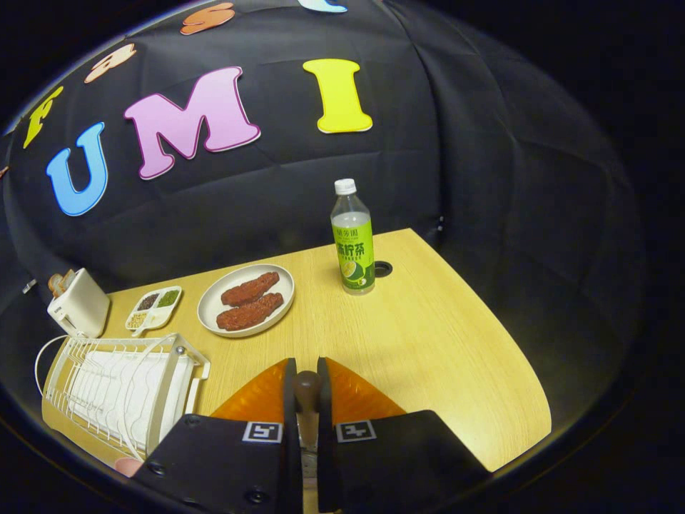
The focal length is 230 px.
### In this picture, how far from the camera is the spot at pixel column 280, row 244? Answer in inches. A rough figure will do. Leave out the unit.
25

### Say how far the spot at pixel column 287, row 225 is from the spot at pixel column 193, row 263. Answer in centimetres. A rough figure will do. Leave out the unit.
31

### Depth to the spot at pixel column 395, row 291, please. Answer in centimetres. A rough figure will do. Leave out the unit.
39

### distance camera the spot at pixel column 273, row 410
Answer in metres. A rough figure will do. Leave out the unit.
0.08

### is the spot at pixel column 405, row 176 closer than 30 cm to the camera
no

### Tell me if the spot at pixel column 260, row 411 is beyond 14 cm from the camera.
no

